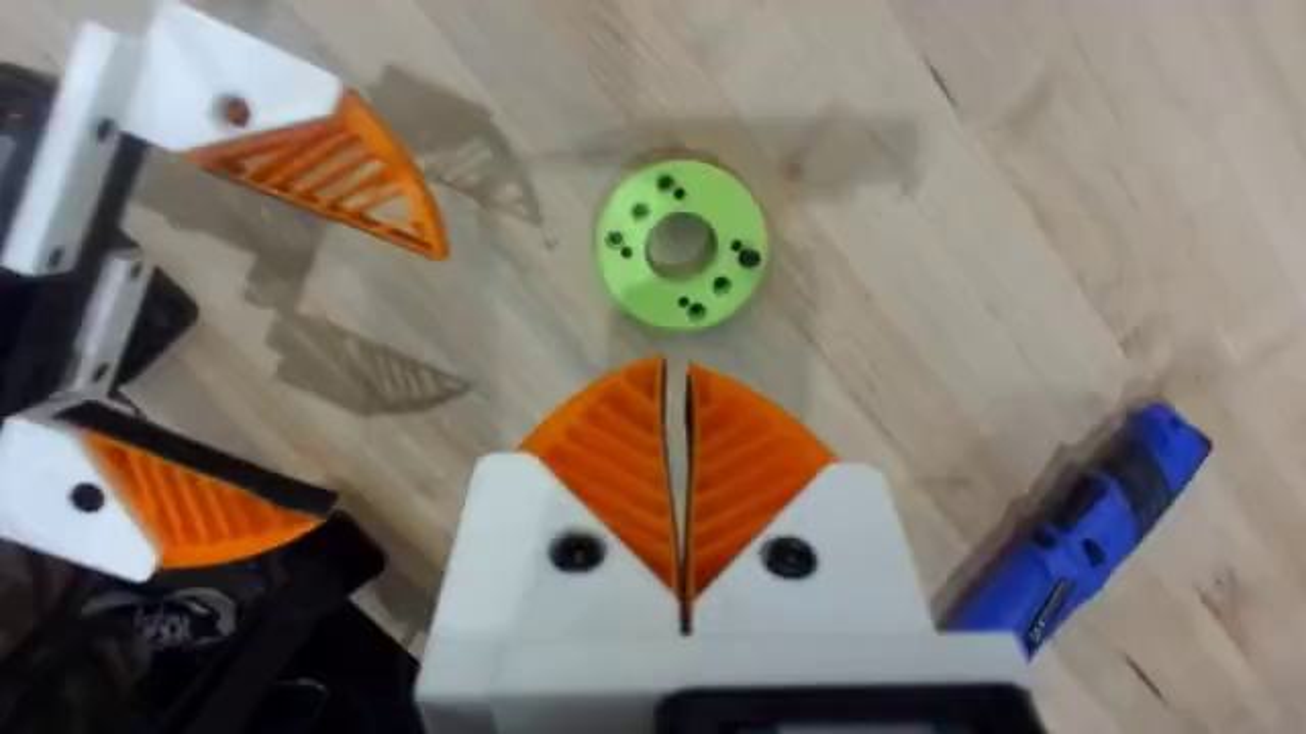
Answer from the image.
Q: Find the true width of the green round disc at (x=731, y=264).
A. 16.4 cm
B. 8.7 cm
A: B.
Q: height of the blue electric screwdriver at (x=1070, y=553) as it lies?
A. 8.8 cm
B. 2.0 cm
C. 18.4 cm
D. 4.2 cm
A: D.
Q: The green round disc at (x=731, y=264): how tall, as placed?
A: 2.3 cm.
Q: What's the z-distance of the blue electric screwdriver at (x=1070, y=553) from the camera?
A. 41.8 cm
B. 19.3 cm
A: A.
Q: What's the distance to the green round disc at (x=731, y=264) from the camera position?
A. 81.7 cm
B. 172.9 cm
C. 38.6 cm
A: C.
